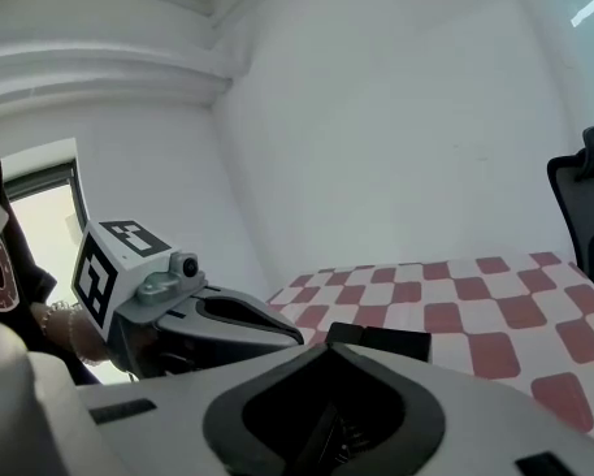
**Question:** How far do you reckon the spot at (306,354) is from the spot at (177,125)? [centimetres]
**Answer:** roughly 177.1 cm

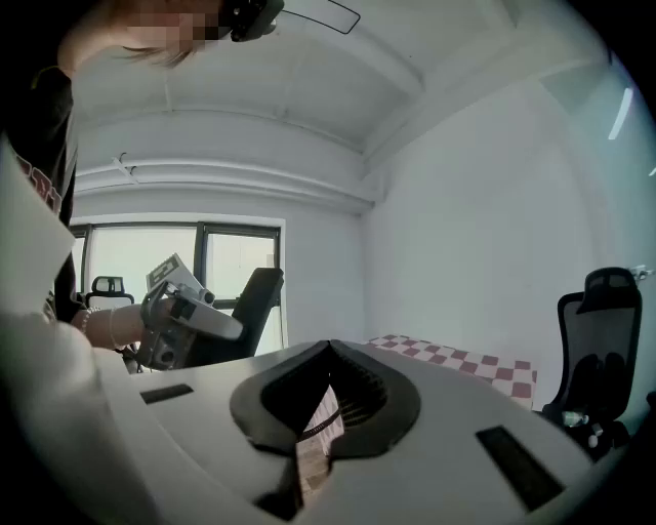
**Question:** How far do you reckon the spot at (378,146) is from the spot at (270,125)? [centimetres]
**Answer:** roughly 151.2 cm

